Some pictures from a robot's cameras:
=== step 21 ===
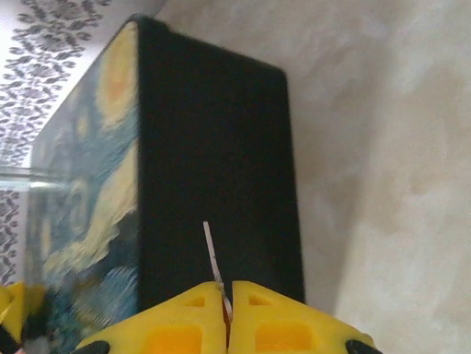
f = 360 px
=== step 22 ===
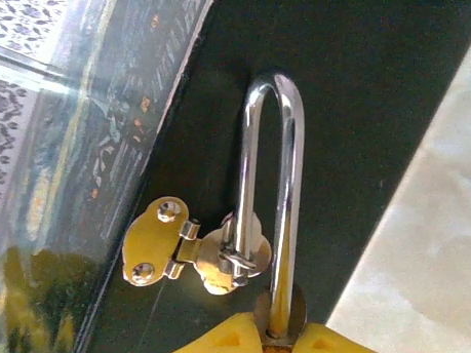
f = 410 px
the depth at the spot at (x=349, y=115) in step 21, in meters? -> The camera is 0.163 meters from the spot at (x=349, y=115) in step 21.
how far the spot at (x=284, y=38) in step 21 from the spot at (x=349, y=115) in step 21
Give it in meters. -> Around 0.063 meters.
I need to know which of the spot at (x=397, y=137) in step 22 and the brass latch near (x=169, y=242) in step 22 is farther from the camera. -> the spot at (x=397, y=137) in step 22
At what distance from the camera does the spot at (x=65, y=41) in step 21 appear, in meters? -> About 0.375 meters.
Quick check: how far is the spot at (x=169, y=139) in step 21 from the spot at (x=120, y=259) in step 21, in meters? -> 0.050 meters or so.
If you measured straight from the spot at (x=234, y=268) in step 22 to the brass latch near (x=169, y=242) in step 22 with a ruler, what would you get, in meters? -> Straight line: 0.019 meters.
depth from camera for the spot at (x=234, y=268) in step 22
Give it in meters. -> It's roughly 0.107 meters from the lens.
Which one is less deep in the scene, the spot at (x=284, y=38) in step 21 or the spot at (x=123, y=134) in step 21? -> It's the spot at (x=123, y=134) in step 21.
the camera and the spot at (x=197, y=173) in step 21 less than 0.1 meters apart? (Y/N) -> N
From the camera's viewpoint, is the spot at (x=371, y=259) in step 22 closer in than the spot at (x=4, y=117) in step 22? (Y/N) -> Y
